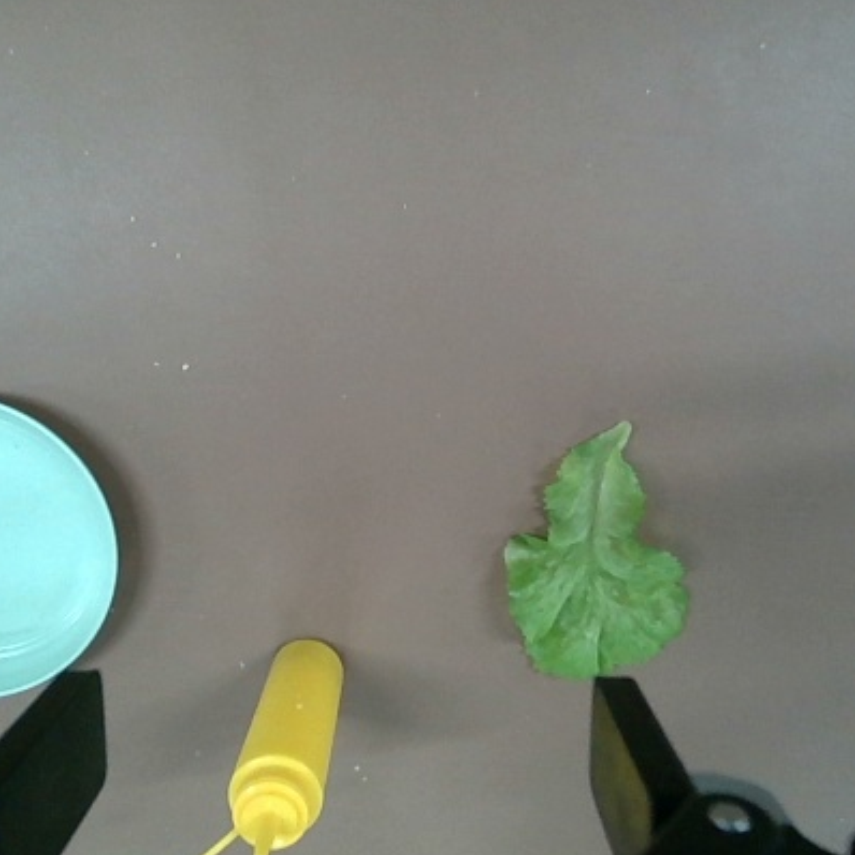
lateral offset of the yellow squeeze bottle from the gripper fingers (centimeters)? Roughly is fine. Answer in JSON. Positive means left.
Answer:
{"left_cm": 5}
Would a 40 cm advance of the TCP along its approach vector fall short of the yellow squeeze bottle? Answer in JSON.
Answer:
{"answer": false}
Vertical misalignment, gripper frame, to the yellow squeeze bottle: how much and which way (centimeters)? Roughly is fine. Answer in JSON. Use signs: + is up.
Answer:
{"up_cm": -16}
